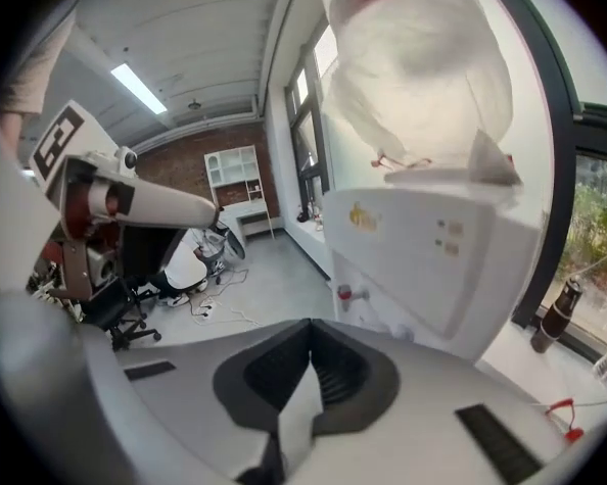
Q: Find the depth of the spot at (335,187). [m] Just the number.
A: 1.55
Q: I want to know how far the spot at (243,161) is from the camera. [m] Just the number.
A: 2.76
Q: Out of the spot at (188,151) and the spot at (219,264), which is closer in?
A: spot at (219,264)
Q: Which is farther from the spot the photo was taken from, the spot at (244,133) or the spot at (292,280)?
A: spot at (244,133)
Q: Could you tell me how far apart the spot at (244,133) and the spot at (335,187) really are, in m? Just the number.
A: 2.56
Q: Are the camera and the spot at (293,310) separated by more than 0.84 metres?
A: Yep
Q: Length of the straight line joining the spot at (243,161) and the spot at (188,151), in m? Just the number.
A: 1.24
